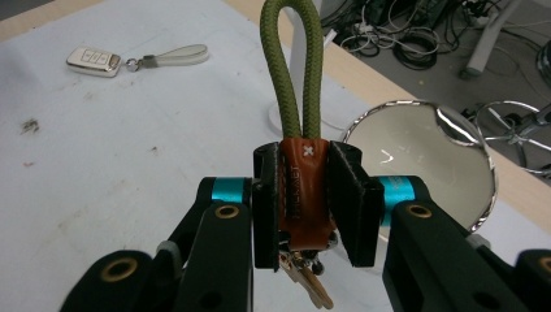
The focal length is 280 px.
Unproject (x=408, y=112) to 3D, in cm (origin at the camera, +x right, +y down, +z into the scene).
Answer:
(11.8, -3.8, 24.9)

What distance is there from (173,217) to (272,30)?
0.242 meters

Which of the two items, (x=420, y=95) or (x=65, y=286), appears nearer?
(x=65, y=286)

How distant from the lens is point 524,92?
1270mm

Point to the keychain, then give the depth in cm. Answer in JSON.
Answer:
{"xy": [303, 170], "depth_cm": 9.8}

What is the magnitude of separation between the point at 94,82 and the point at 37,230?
0.655 feet

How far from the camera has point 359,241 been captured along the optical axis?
0.258 ft

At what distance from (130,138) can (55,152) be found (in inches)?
3.27

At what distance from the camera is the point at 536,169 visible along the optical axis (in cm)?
100.0

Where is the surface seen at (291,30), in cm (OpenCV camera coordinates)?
(2.8, -21.1, 47.6)

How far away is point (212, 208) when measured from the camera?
0.072 meters

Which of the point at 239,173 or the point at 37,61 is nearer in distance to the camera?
the point at 239,173

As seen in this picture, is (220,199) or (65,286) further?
(65,286)

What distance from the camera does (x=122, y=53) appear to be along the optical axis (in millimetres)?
407

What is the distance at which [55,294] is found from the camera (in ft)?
0.828

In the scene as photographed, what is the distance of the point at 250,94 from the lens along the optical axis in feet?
1.245

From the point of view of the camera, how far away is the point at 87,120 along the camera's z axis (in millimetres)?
346

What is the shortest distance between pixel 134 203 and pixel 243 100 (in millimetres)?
180
